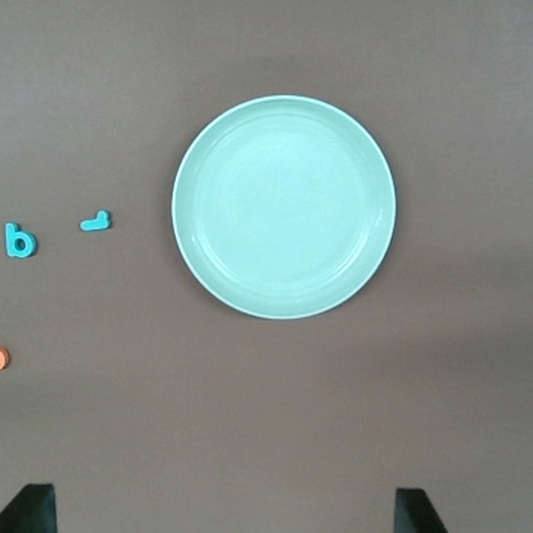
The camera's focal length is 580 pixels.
[request] need width of the green plate
I need it in cm. No need to be exact.
[reply] 20
[request] How much distance separates the camera from the green plate, in cm? No need to be exact.
[reply] 53
